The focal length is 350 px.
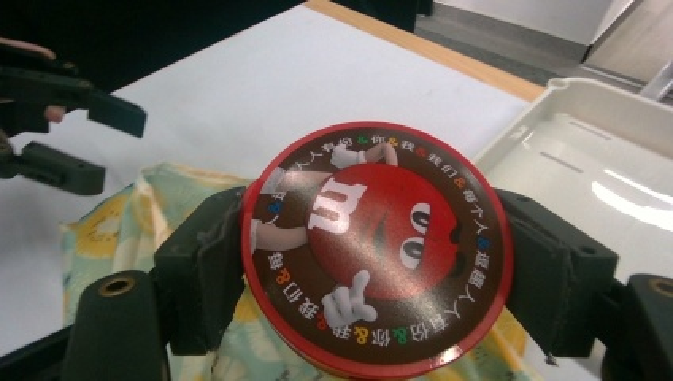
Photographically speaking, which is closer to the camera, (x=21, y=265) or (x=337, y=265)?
(x=337, y=265)

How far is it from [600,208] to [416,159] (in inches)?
9.86

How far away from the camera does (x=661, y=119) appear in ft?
0.90

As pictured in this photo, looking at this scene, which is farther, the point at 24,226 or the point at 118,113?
the point at 24,226

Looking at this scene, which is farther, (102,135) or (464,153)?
(102,135)

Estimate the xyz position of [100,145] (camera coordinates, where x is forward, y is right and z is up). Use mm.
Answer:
(359, -247, 47)

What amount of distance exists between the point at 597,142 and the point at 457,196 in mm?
298

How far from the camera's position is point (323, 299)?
0.244ft

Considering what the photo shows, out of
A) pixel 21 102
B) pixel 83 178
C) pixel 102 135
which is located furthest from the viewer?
pixel 102 135

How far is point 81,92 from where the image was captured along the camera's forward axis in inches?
9.39

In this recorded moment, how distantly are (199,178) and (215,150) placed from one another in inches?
3.79

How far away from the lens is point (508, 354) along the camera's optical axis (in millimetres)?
189

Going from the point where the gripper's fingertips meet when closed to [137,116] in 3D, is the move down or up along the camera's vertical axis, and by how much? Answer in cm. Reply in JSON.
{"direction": "up", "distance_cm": 6.0}

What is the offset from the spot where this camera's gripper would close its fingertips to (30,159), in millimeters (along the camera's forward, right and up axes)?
(83, -183, 24)

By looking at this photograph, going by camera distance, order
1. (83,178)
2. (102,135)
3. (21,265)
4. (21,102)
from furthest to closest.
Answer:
(102,135) → (21,265) → (21,102) → (83,178)

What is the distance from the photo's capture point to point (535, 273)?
75 mm

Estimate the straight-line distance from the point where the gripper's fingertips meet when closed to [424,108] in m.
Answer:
0.27

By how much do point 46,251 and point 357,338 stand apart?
0.32 meters

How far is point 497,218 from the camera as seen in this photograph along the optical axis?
0.08m

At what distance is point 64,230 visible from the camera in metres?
0.26

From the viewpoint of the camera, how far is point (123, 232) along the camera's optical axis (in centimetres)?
21.7

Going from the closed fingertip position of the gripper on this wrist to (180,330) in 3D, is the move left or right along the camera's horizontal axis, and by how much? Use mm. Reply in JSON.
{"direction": "left", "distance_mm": 40}

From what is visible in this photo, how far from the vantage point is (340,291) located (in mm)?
75

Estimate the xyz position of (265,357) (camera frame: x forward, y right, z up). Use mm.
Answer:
(201, -41, -98)

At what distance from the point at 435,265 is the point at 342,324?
0.03 meters

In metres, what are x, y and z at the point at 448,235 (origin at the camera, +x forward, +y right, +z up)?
(0.081, 0.026, -0.011)

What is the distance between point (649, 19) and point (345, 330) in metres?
2.18
